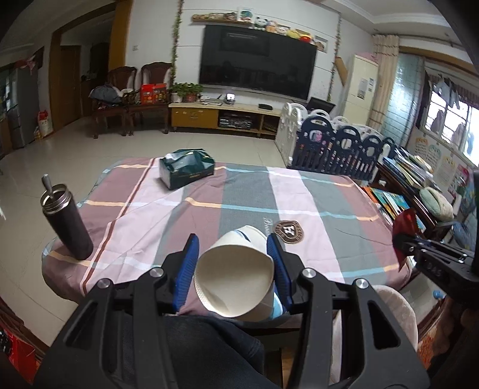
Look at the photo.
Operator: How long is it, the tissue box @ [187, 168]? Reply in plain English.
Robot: Best guess, 17.3 cm.
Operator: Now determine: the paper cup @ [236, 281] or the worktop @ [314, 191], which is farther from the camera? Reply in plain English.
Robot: The worktop, by depth.
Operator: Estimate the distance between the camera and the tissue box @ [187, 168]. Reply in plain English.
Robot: Estimated at 52.4 cm.
